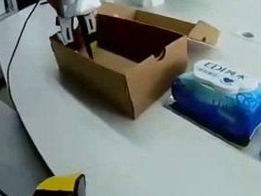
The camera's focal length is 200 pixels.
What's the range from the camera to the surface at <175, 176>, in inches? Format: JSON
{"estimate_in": 9.5}

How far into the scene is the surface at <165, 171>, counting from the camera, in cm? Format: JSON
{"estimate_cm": 25.1}

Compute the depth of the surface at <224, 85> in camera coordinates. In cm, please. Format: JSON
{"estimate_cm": 24.9}

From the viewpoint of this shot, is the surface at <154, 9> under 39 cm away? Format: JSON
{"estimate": false}

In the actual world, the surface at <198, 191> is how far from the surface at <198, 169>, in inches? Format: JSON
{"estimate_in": 1.3}

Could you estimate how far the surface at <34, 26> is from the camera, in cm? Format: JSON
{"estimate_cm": 87.3}

